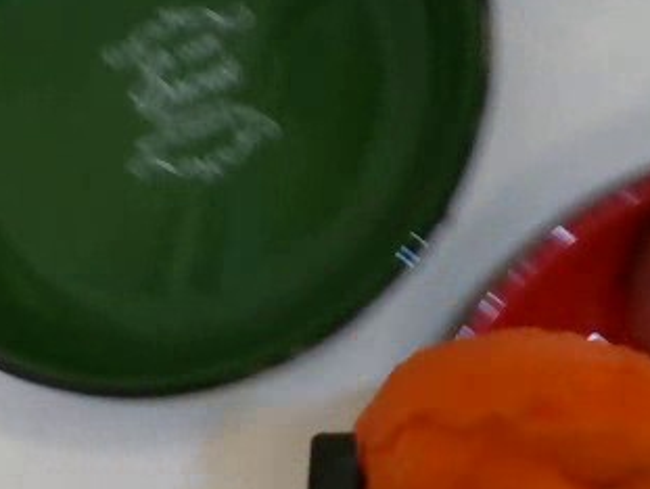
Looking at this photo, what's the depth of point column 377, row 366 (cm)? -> It's roughly 42.0 centimetres from the lens.
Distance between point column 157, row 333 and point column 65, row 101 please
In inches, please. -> Just about 3.7 inches.
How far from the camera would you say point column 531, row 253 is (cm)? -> It's roughly 38.6 centimetres from the lens.
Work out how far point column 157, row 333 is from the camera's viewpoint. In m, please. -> Its depth is about 0.430 metres.
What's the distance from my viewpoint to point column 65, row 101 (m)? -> It's roughly 0.455 metres from the lens.
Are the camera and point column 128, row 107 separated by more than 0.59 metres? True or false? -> false
